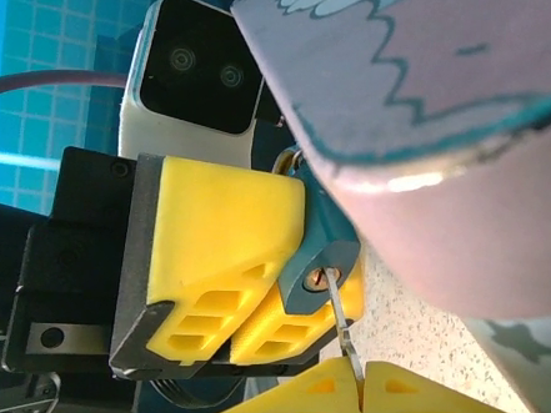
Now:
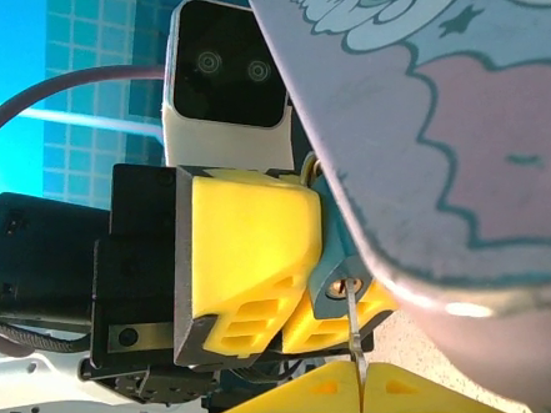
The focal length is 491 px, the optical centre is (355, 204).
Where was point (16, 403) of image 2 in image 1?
out of view
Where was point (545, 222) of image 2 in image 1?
moved
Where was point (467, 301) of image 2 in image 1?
moved
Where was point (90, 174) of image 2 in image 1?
hidden
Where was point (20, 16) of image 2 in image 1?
out of view
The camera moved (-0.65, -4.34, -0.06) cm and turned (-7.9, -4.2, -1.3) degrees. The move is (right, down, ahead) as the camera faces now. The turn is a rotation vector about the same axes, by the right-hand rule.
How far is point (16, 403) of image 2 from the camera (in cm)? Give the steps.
Same point in image 1: out of view, so can't triangulate
Depth by eye ≈ 31.0 cm
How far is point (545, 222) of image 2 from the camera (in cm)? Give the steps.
Same point in image 1: it moved, so can't triangulate
Depth by eye ≈ 4.0 cm
